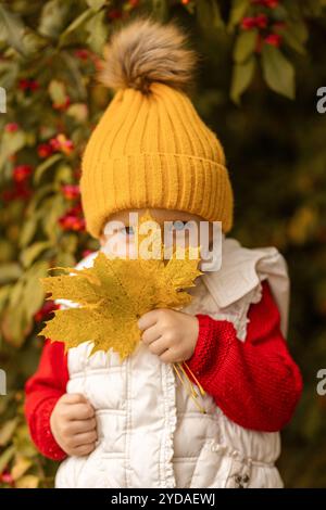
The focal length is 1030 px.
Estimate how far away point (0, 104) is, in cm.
151.5
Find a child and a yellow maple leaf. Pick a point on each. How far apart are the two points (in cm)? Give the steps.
Child: at (201, 334), depth ≈ 124.4 cm
Yellow maple leaf: at (120, 296), depth ≈ 120.3 cm
Offset across the image ≈ 10.8 cm
Depth offset = 124.4 - 120.3 = 4.1 cm
Distance = √(offset across the image² + depth offset²) = √(10.8² + 4.1²) = 11.6 cm
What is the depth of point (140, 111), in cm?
130.2
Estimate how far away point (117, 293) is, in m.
1.200
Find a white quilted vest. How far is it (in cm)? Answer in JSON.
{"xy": [164, 405], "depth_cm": 125.1}
